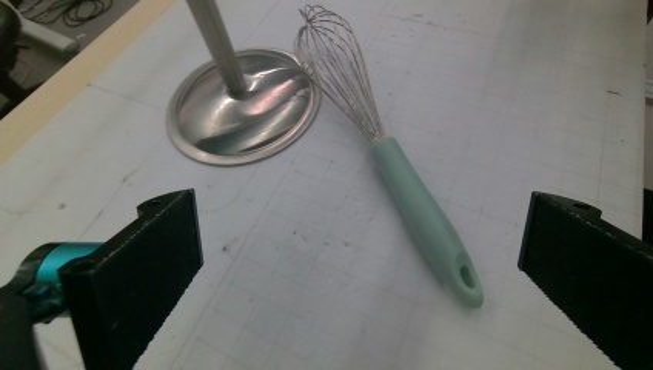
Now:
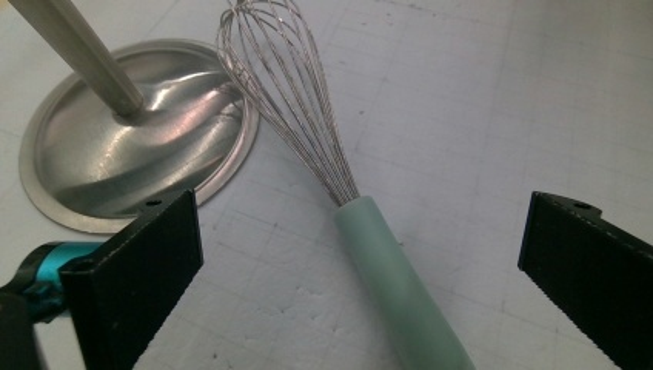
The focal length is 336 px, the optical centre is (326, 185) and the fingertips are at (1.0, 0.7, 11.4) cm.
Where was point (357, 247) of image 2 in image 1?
[385, 166]
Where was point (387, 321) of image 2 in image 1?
[403, 215]
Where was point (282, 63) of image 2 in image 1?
[336, 62]
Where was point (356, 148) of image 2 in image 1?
[386, 116]
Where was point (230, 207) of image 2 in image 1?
[302, 150]
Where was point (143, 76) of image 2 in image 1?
[244, 70]
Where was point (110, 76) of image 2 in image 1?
[231, 65]
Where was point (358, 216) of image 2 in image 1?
[385, 148]
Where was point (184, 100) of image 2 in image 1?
[271, 85]
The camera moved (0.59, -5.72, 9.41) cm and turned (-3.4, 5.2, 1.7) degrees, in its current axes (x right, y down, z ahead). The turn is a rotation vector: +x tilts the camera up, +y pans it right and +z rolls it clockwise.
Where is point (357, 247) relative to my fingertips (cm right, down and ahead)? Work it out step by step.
In image 1: (385, 166)
Lens distortion: small
Without the rotation = (385, 166) rotated by (3.4, -5.2, -1.7) degrees = (353, 145)
Shift in y = 145 - 247 = -102 px
Pixels from centre = 145 - 185 = -40 px
Depth = (focal length * move down - pixels from centre * move ahead) / shift = (336 * (-5.72) - (-40) * 9.41) / (-102) = (-1921.92 - (-376.4)) / (-102) = -1545.52 / (-102) = 15.2 cm
Right of the camera = (x - centre x) * depth / focal length = (357 - 326) * 15.2 / 336 = 1.4 cm
Down from the camera = (y - centre y) * depth / focal length = (247 - 185) * 15.2 / 336 = 2.8 cm
Offset = (right, down, depth) - fingertips = (1.4, 2.8, 15.2) - (1.0, 0.7, 11.4) = (0.4, 2.1, 3.8) cm
Is that point where the fingertips would close? no
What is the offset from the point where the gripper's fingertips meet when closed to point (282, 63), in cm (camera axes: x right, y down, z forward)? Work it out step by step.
In image 1: (336, 62)
Lens distortion: small
Without the rotation = (336, 62) rotated by (3.4, -5.2, -1.7) degrees = (301, 39)
Shift in y = 39 - 63 = -24 px
Pixels from centre = 39 - 185 = -146 px
Depth = (focal length * move down - pixels from centre * move ahead) / shift = (336 * (-5.72) - (-146) * 9.41) / (-24) = (-1921.92 - (-1373.86)) / (-24) = -548.06 / (-24) = 22.8 cm
Right of the camera = (x - centre x) * depth / focal length = (282 - 326) * 22.8 / 336 = -3.0 cm
Down from the camera = (y - centre y) * depth / focal length = (63 - 185) * 22.8 / 336 = -8.3 cm
Offset = (right, down, depth) - fingertips = (-3.0, -8.3, 22.8) - (1.0, 0.7, 11.4) = (-4.0, -9.0, 11.4) cm
Is that point where the fingertips would close? no
